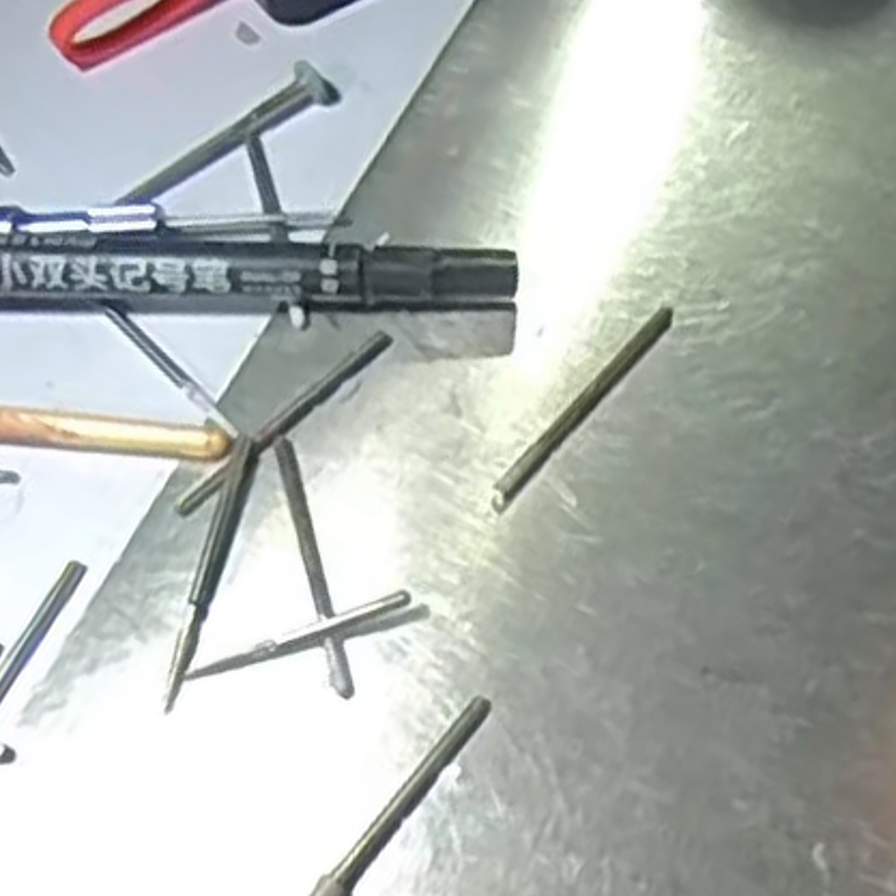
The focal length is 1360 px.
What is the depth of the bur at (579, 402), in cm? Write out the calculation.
Endpoints: (672, 307), (491, 506)
Actual span ≈ 4.3 cm
Apparent span = √((672 - 491)² + (506 - 307)²) = 269 px
Depth = focal length · actual span / apparent span = 1360 · 4.3 / 269 = 21.7 cm
